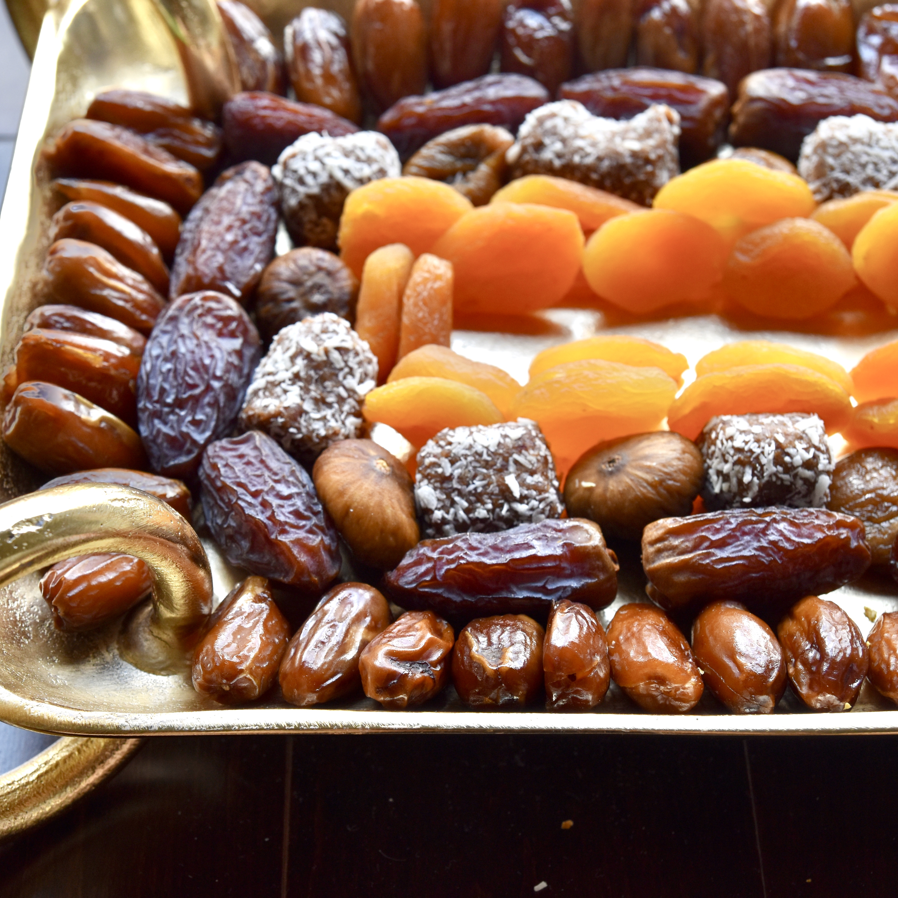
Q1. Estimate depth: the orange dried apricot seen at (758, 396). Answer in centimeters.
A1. 34 cm or so.

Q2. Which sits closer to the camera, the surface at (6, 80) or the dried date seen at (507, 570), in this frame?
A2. The dried date seen at (507, 570), by the look of it.

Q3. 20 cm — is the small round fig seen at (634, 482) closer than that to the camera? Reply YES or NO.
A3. NO

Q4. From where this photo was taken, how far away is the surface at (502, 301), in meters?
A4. Approximately 0.38 m.

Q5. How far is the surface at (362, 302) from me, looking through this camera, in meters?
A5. Its depth is about 0.36 m.

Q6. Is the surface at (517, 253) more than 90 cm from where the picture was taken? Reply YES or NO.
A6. NO

